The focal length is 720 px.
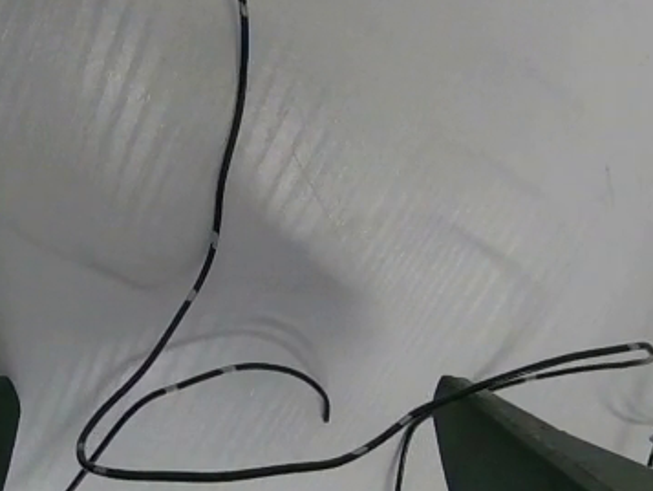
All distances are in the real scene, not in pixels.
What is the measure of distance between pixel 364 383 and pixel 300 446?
0.074 feet

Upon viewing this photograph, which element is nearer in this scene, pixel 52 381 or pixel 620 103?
pixel 52 381

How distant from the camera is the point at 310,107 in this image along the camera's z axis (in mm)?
150

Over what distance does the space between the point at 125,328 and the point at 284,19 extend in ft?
0.232

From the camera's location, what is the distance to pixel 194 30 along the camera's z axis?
0.136m

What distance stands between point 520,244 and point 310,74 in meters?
0.071

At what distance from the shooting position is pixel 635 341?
213 millimetres

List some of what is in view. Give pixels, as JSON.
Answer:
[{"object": "lone black cable", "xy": [218, 209]}]

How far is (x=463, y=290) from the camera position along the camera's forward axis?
0.597 ft

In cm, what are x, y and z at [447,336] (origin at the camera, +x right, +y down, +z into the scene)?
(2.9, 2.3, 18.5)

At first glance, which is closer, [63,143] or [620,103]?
[63,143]

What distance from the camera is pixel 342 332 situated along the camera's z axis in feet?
0.562

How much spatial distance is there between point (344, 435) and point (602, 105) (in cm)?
10.1

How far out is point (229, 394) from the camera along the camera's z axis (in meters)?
0.164

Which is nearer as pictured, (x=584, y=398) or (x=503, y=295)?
(x=503, y=295)

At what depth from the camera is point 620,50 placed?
179 mm

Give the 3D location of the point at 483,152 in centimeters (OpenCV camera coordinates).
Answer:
(3.4, -2.1, 17.2)

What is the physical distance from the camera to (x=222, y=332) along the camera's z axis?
0.519 ft
